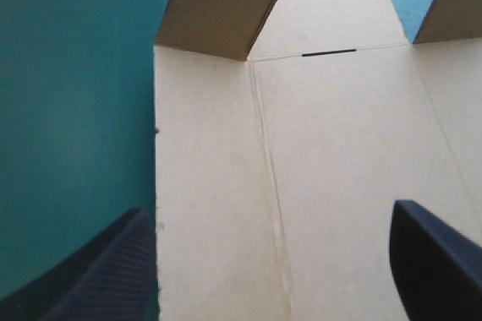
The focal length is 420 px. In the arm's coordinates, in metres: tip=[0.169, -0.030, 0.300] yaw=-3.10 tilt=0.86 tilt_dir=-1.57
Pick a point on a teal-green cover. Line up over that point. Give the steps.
Teal-green cover: pixel (67, 111)
Going straight down, the gripper lands at: (259, 308)
Error right in the picture ≈ -0.182 m
Error up in the picture ≈ 0.181 m
Picture right, in the arm's axes = (cos(yaw), sin(yaw)) = (cos(-3.10), sin(-3.10)) = (-0.999, -0.042)
Picture up, in the arm's axes = (-sin(yaw), cos(yaw)) = (0.042, -0.999)
Move = error right * picture right + error up * picture up = -0.182 * (-0.999, -0.042) + 0.181 * (0.042, -0.999) = (0.189, -0.173) m
New position = tip + move = (0.169, -0.030) + (0.189, -0.173) = (0.358, -0.203) m
Distance to move = sqrt(0.189^2 + (-0.173)^2) = 0.256 m
Lined up before moving (within 0.02 m)? 0.256 >= 0.02, so no
